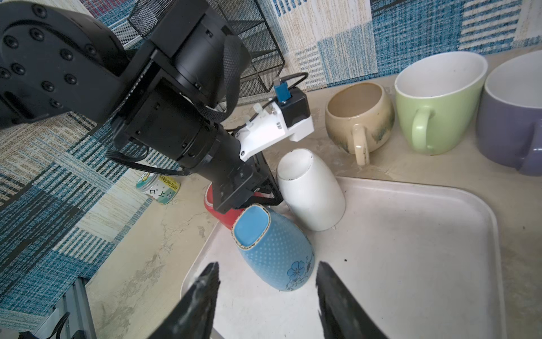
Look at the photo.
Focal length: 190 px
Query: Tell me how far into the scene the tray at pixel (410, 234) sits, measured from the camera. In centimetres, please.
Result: 23 centimetres
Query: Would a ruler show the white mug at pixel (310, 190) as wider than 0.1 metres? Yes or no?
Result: no
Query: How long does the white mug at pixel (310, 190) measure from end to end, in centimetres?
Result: 12 centimetres
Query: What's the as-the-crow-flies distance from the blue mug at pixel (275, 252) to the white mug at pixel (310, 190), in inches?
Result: 3 inches
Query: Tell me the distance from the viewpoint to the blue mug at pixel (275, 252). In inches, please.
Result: 9 inches
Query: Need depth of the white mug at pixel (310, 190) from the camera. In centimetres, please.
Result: 24 centimetres
